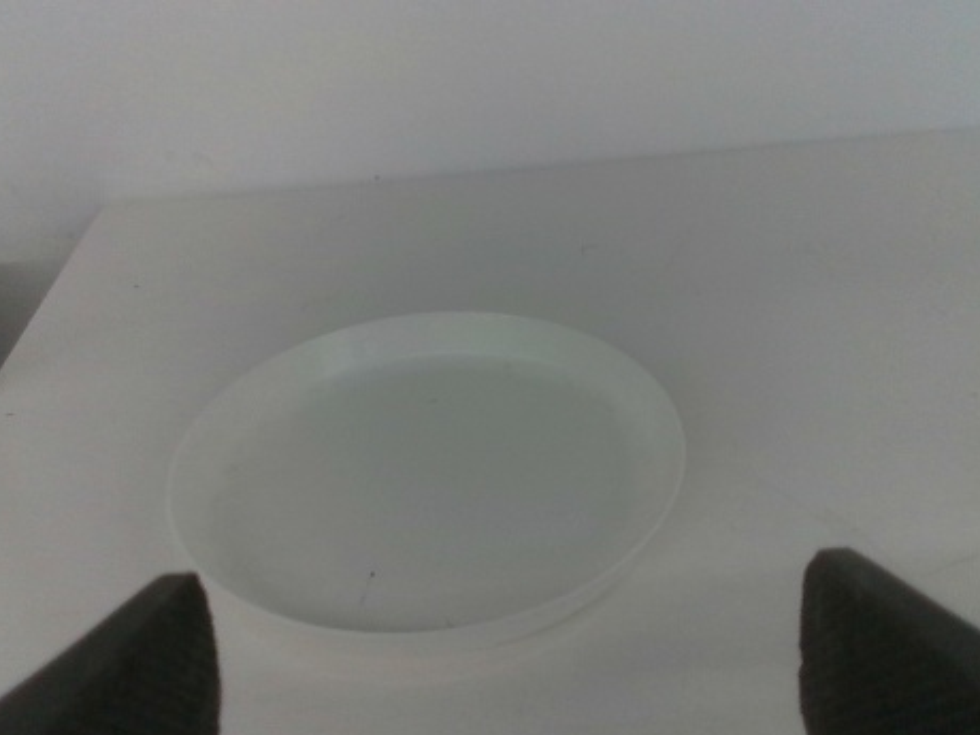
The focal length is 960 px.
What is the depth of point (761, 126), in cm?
62.1
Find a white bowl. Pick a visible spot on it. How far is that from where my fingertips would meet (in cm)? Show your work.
Where the fingertips would meet: at (526, 620), depth ≈ 11.9 cm
White bowl: at (427, 471), depth ≈ 36.8 cm
Ahead = object depth − fingertip depth = 36.8 − 11.9 = 24.9 cm
Right of the fingertips ≈ -3.0 cm
Down from the fingertips ≈ 0.3 cm
Distance = √(ahead² + right² + down²) = √(24.9² + (-3.0)² + 0.3²) = 25.1 cm
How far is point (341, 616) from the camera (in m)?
0.309
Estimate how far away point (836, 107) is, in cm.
61.6
